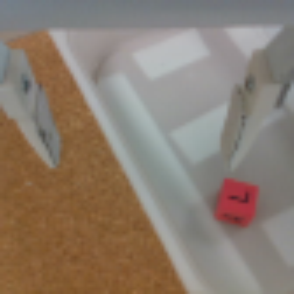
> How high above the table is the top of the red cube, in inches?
1.6 in.
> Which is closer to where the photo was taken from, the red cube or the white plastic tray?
The red cube.
